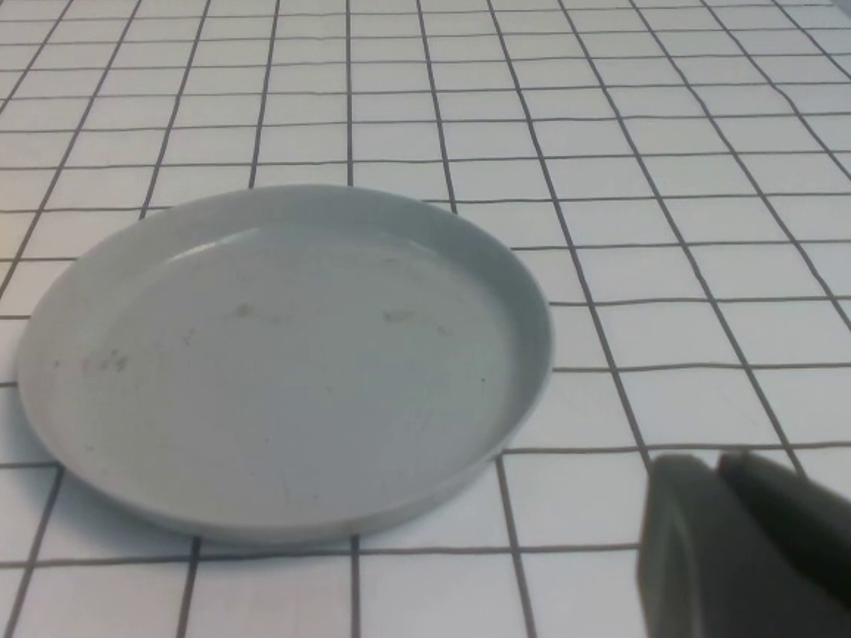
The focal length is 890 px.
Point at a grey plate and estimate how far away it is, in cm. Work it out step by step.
Position in the image: (279, 355)
Opposite edges: (22, 406), (550, 325)
Apparent size = √((550 − 22)² + (406 − 325)²) = 534 px
Actual size ≈ 18.8 cm
Depth = focal length × actual size ÷ apparent size = 890 × 18.8 ÷ 534 = 31.3 cm
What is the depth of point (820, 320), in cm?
36.1
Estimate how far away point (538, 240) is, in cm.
40.5
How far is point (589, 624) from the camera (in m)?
0.258
